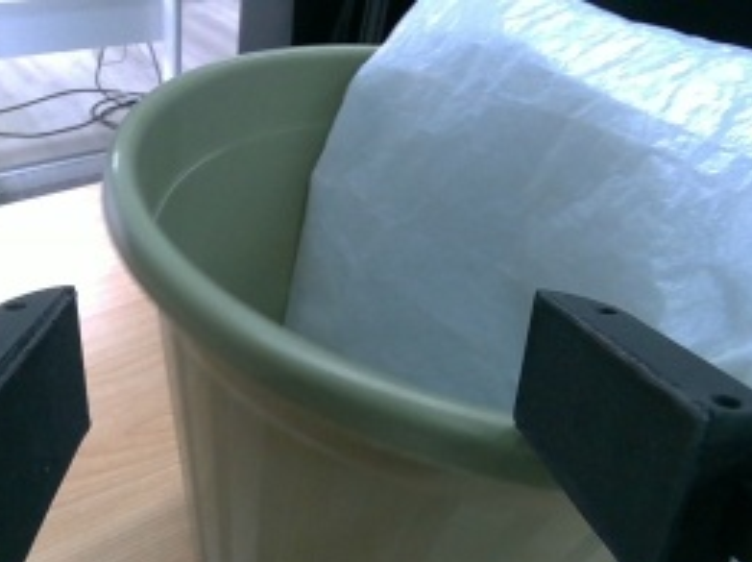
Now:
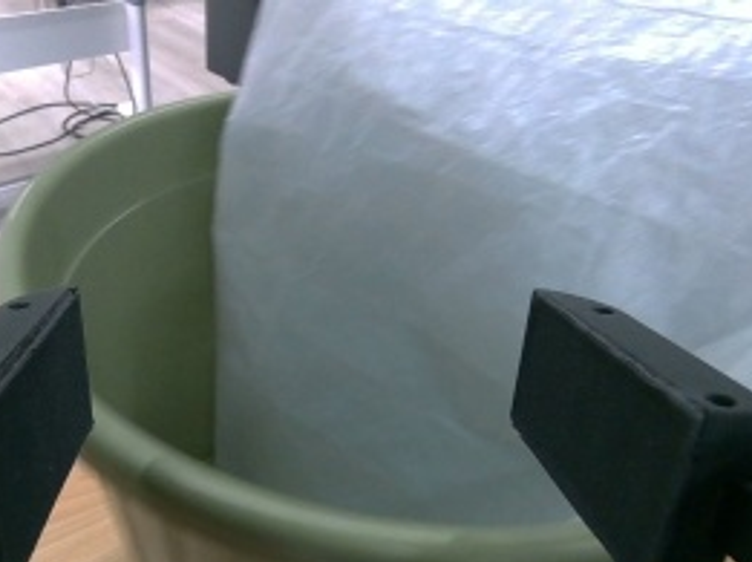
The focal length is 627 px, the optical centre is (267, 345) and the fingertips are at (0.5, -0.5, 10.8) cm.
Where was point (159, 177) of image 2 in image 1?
[264, 119]
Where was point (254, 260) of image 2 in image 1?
[354, 205]
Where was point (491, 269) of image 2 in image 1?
[605, 213]
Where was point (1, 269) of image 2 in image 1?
[116, 180]
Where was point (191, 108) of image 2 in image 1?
[307, 54]
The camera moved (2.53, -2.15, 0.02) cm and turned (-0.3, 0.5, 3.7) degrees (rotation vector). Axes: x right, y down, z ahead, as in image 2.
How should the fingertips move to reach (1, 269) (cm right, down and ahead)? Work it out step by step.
Same point in image 1: (116, 180)
Lens distortion: small
Corrected for the turn = (116, 180) rotated by (0.3, -0.5, -3.7) degrees = (100, 186)
Parallax in x = 100 − 1 = 99 px
Pixels from centre = 100 − 267 = -167 px
Depth = (focal length × move right − pixels from centre × move ahead) ÷ parallax = (627 × 2.53 − (-167) × 0.02) ÷ 99 = (1586.31 − (-3.34)) ÷ 99 = 1589.65 ÷ 99 = 16.1 cm
Right of the camera = (x − centre x) × depth ÷ focal length = (1 − 267) × 16.1 ÷ 627 = -6.8 cm
Down from the camera = (y − centre y) × depth ÷ focal length = (269 − 345) × 16.1 ÷ 627 = -2.0 cm
Offset = (right, down, depth) − fingertips = (-6.8, -2.0, 16.1) − (0.5, -0.5, 10.8) = (-7.3, -1.5, 5.3) cm
If I closed now, would that point be between the fingertips? no
